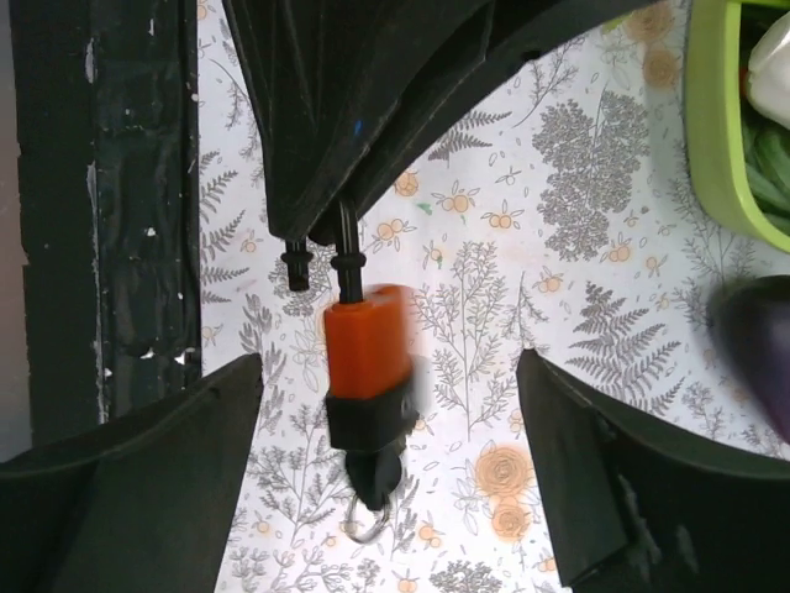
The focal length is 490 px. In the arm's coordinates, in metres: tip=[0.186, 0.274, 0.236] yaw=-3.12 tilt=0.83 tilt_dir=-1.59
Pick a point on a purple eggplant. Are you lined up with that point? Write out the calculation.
Purple eggplant: at (759, 346)
Where the gripper would land, going straight down: (390, 364)
Offset right in the image: about 0.256 m
Offset up in the image: about -0.019 m (measured parallel to the ground, though from here the point appears above the landing spot)
Image right, in the arm's axes = (cos(yaw), sin(yaw)) = (cos(-3.12), sin(-3.12)) = (-1.000, -0.022)
Image up, in the arm's axes = (-sin(yaw), cos(yaw)) = (0.022, -1.000)
Move = offset right * image right + offset up * image up = 0.256 * (-1.000, -0.022) + (-0.019) * (0.022, -1.000) = (-0.256, 0.013) m
New position = tip + move = (0.186, 0.274) + (-0.256, 0.013) = (-0.070, 0.287) m
Length of the move = sqrt((-0.256)^2 + 0.013^2) = 0.256 m
Lined up (within 0.02 m)? 0.256 >= 0.02, so no
